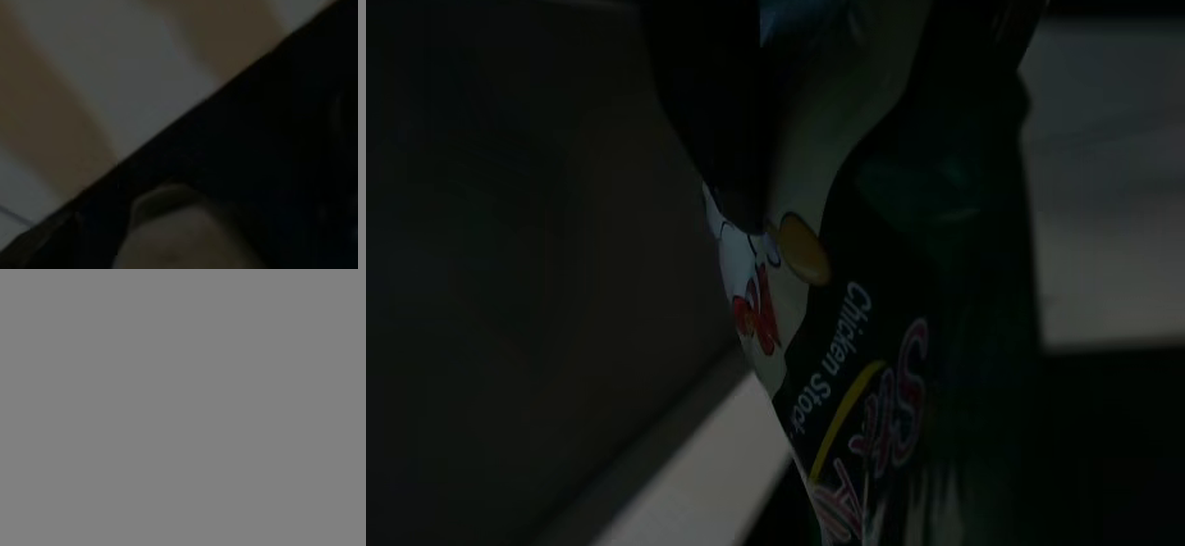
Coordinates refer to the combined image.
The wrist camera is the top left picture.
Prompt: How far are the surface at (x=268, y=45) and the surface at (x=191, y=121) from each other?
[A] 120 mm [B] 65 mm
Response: [A]

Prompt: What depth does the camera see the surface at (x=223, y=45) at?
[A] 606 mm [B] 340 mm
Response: [A]

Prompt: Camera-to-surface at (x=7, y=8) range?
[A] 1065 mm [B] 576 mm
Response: [B]

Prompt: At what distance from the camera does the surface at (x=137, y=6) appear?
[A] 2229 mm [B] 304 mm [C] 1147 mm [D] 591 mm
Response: [D]

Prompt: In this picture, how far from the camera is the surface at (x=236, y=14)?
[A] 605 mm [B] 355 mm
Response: [A]

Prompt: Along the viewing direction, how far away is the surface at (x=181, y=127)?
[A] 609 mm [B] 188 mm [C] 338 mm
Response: [A]

